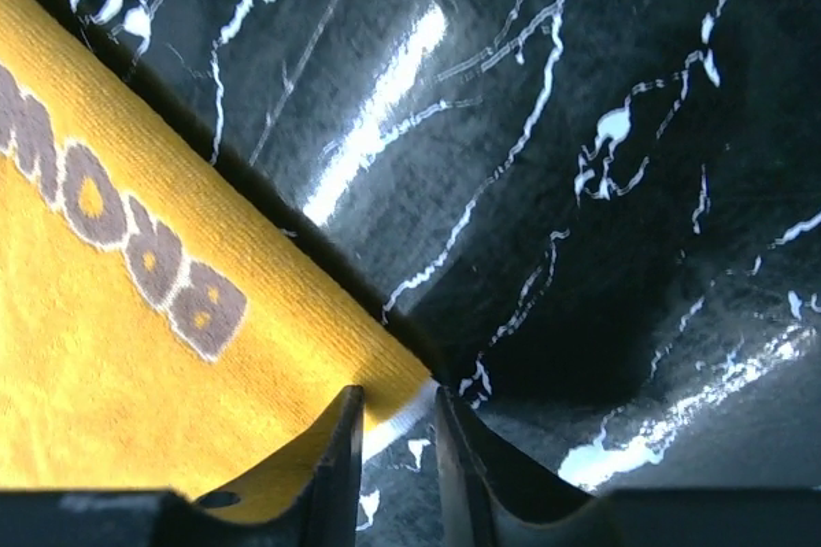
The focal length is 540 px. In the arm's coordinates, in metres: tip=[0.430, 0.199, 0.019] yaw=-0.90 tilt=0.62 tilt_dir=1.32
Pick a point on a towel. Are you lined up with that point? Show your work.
Towel: pixel (154, 340)
Spot straight below the gripper: (404, 389)
Gap right in the picture ≈ -0.093 m
Gap up in the picture ≈ 0.000 m
Picture right, in the arm's axes = (cos(yaw), sin(yaw)) = (cos(-0.90), sin(-0.90)) = (0.622, -0.783)
Picture up, in the arm's axes = (-sin(yaw), cos(yaw)) = (0.783, 0.622)
Move = gap right · picture right + gap up · picture up = -0.093 · (0.622, -0.783) + 0.000 · (0.783, 0.622) = (-0.058, 0.073) m
Target = tip + move = (0.430, 0.199) + (-0.058, 0.073) = (0.372, 0.272) m
Length of the move = √((-0.058)² + 0.073²) = 0.093 m
Lined up (within 0.02 m)? 0.093 ≥ 0.02, so no
